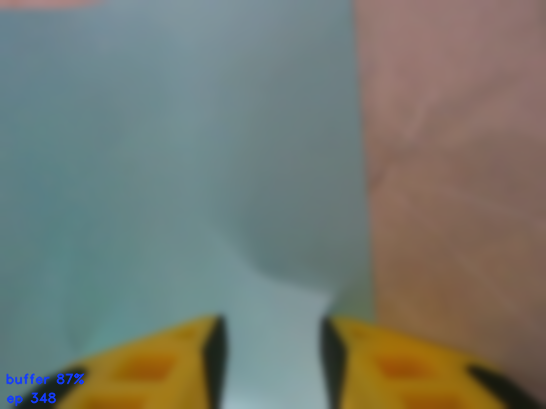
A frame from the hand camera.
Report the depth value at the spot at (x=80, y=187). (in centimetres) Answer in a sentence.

The depth of the spot at (x=80, y=187) is 12.5 cm.

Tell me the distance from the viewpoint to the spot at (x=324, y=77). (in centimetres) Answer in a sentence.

The estimated depth of the spot at (x=324, y=77) from the camera is 6.7 cm.

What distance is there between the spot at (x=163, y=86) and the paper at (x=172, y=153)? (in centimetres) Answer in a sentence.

Measured point to point, the spot at (x=163, y=86) and the paper at (x=172, y=153) are 2.0 cm apart.

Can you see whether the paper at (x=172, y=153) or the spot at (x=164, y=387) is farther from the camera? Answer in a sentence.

Of the paper at (x=172, y=153) and the spot at (x=164, y=387), the more distant from the viewpoint is the paper at (x=172, y=153).

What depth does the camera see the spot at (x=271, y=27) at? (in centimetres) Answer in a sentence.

The distance between the lens and the spot at (x=271, y=27) is 7.1 cm.

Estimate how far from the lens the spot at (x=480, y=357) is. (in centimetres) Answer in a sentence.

The camera sees the spot at (x=480, y=357) at a depth of 6.6 cm.

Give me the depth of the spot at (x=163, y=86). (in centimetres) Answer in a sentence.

The spot at (x=163, y=86) lies at roughly 9.6 cm from the camera.

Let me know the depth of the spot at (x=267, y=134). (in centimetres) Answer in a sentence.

Measured from the camera, the spot at (x=267, y=134) is 8.3 cm away.

